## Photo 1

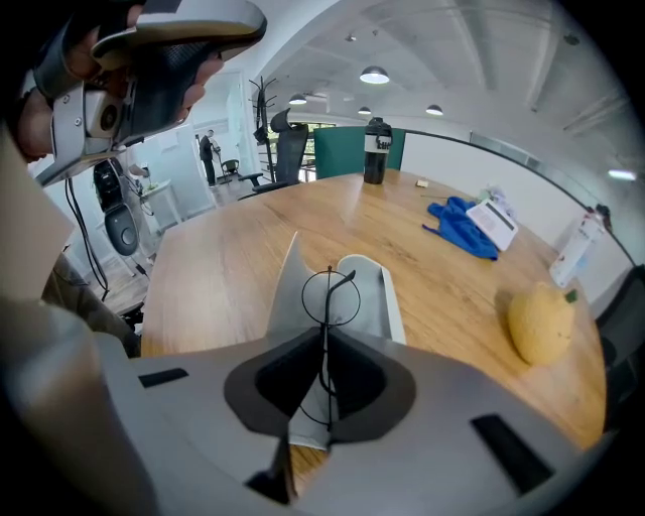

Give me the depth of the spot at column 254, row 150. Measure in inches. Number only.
95.8
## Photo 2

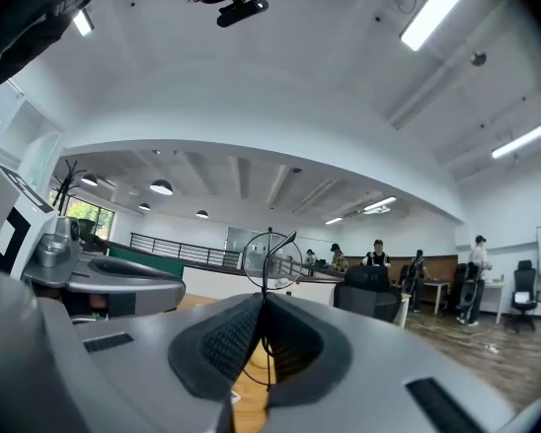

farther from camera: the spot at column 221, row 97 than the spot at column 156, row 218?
No.
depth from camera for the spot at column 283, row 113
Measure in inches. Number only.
60.7
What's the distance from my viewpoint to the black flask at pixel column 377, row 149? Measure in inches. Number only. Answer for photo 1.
15.5
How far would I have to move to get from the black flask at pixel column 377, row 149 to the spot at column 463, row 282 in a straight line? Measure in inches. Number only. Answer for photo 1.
16.8
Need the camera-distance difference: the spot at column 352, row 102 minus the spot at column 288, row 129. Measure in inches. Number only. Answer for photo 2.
11.9
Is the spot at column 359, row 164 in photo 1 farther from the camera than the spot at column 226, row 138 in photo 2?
No.
